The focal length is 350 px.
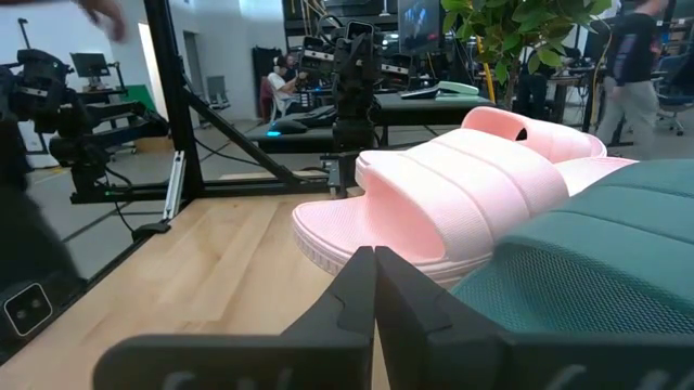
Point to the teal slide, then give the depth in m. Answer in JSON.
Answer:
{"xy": [587, 270], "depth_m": 0.108}

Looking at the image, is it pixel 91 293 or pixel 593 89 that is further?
pixel 593 89

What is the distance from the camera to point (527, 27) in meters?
0.45

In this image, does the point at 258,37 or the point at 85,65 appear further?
the point at 258,37

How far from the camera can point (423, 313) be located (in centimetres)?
6.5

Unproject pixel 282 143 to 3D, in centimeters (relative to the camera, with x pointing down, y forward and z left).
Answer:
(-16.6, 110.5, 19.3)

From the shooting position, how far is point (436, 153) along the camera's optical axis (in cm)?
20.5

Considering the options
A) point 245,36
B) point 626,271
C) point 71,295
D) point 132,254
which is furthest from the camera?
point 245,36

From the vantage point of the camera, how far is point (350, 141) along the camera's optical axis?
2.413ft

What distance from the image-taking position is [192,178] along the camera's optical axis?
0.77m

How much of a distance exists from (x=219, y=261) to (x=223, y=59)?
4.91m

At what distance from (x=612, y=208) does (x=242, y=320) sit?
1.156 feet

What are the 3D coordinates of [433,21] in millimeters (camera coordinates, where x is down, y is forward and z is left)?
(-489, 974, -249)

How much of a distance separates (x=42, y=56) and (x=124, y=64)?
4.10 m

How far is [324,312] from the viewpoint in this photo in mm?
65

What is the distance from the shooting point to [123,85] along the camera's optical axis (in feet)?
12.97

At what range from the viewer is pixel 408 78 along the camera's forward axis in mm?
577

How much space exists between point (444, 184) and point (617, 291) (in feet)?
0.29
